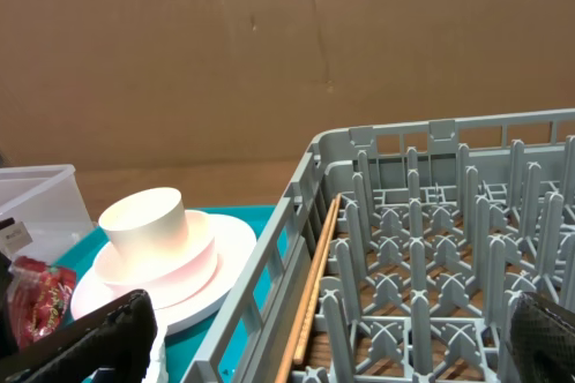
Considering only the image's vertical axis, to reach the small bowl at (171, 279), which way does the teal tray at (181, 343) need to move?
Up.
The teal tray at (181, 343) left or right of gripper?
Left.
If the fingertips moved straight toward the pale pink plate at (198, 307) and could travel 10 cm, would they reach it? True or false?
False.
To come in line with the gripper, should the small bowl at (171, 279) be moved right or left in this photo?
Right.
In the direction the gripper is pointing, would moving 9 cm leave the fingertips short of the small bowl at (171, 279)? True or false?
True.
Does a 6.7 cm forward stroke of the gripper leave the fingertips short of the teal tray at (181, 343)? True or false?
True.
